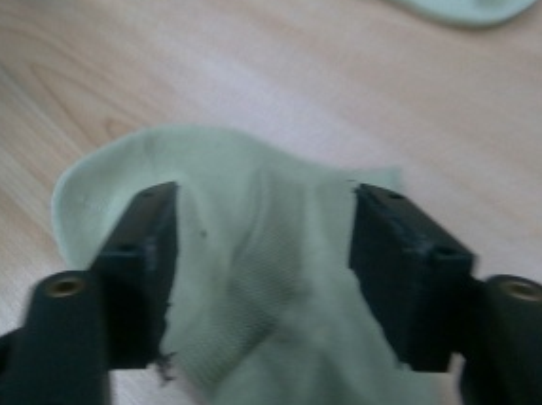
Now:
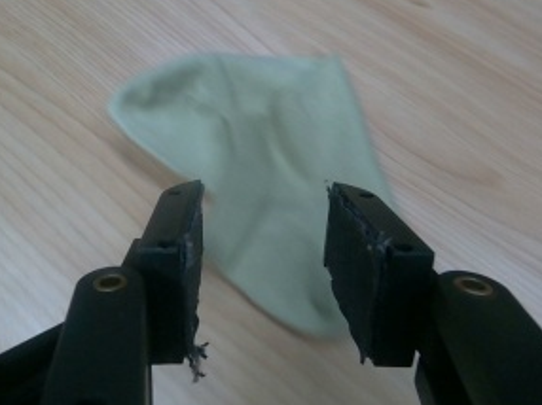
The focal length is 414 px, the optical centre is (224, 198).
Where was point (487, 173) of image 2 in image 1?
out of view
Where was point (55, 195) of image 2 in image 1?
out of view
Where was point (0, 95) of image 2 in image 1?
out of view
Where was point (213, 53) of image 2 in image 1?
out of view
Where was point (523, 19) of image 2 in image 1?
out of view
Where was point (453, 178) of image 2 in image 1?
out of view
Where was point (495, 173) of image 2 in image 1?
out of view
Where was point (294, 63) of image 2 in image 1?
out of view
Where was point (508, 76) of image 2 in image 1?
out of view
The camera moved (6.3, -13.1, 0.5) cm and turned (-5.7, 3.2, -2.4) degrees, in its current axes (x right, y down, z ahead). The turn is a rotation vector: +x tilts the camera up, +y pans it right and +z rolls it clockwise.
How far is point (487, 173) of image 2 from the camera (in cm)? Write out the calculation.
Match in image 1: out of view, so can't triangulate
Depth ~ 17.7 cm
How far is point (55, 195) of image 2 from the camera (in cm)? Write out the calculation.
Match in image 1: out of view, so can't triangulate
Depth ~ 17.9 cm
